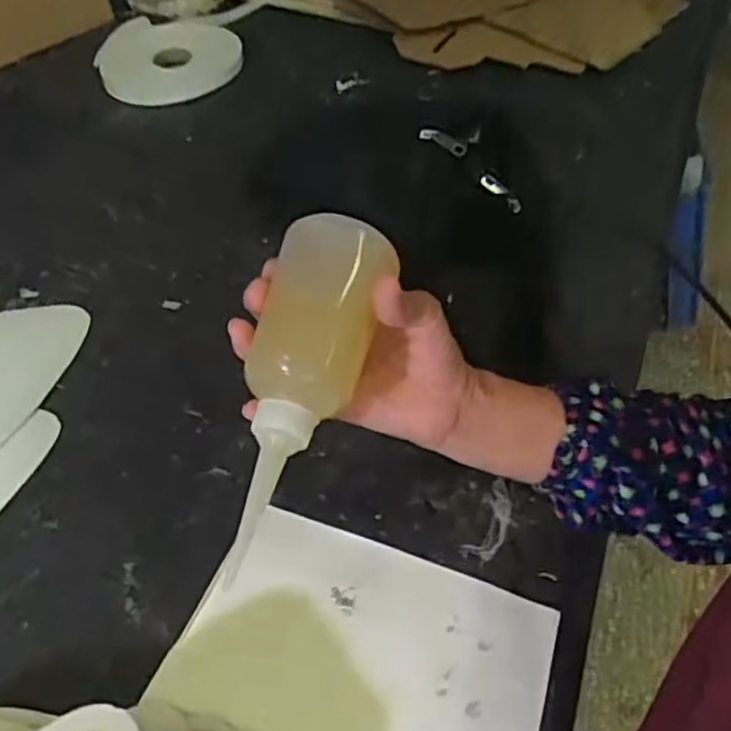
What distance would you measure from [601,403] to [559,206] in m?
0.413

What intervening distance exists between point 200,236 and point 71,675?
0.396 metres

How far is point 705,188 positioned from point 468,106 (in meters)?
0.545

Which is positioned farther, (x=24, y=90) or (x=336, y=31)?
(x=336, y=31)

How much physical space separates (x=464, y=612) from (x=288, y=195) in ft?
1.337

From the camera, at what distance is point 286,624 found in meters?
0.426

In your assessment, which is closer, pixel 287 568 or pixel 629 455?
pixel 629 455

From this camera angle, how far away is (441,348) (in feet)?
1.307

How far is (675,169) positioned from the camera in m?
0.958

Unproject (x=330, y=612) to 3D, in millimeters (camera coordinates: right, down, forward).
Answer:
(-21, 149, 432)

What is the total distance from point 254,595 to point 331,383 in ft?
0.547

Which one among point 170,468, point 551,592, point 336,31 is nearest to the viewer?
point 551,592

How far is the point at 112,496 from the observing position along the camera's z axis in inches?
19.22

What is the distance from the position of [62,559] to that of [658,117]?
80.5cm

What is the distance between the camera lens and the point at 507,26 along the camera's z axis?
2.980 feet

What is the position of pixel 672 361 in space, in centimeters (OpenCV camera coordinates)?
(69.6, -0.9, 162.5)

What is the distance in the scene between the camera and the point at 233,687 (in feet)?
1.317

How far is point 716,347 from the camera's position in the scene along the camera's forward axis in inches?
63.16

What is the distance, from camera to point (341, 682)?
1.335ft

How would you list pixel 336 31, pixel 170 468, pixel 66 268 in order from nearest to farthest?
pixel 170 468 < pixel 66 268 < pixel 336 31

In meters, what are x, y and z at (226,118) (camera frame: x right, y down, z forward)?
(-0.155, -0.276, 0.800)

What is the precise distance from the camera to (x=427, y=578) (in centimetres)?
44.3

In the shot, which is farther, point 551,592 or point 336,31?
point 336,31
